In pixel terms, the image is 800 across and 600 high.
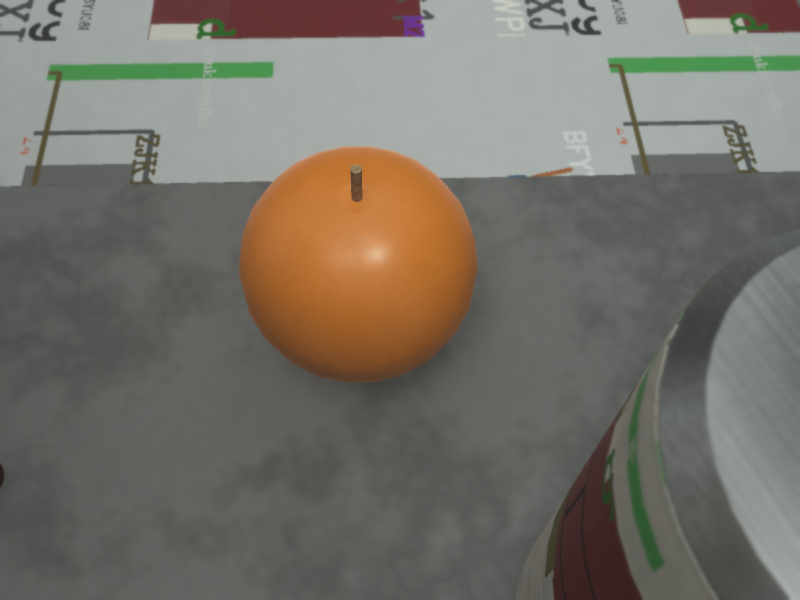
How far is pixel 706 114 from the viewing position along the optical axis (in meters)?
0.28

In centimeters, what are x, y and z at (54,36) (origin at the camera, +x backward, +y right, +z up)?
(-29.0, -12.1, 9.3)

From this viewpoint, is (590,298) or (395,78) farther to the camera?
(395,78)

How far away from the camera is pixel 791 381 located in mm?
92

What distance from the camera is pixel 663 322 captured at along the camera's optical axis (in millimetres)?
237

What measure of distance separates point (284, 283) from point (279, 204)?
19mm

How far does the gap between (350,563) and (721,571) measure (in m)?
0.13

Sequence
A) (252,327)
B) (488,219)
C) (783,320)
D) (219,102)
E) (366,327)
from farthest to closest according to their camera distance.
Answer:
(219,102)
(488,219)
(252,327)
(366,327)
(783,320)

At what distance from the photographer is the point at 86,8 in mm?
297

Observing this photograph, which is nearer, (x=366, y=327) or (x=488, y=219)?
(x=366, y=327)

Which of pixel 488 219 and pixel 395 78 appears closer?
pixel 488 219

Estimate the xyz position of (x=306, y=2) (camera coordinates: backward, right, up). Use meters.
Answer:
(-0.302, -0.034, 0.109)

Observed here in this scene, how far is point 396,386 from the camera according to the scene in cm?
22.4

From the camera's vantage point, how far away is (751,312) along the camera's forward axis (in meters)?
0.10

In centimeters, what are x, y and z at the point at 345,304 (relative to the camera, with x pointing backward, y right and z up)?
(-18.3, -1.2, -0.1)

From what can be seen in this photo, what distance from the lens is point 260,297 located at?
7.58 inches

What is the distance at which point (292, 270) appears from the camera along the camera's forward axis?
0.608ft

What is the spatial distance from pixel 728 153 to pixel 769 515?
210 millimetres

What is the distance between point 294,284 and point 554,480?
8.5 centimetres

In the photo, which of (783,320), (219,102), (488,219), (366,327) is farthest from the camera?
(219,102)

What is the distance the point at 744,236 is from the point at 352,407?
13.2 cm

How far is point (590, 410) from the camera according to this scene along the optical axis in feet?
0.73

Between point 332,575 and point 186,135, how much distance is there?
0.486ft
